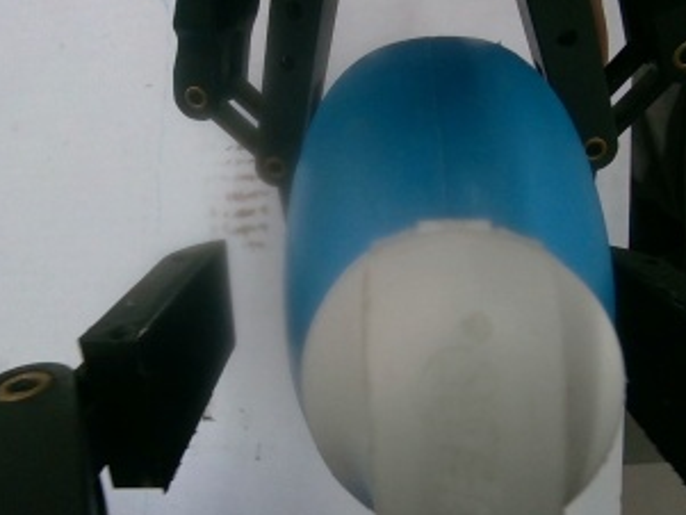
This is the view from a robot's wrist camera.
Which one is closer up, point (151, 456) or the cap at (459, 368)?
the cap at (459, 368)
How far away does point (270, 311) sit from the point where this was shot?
Around 32.4 cm.
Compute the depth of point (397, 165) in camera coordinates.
Around 5.9 cm.
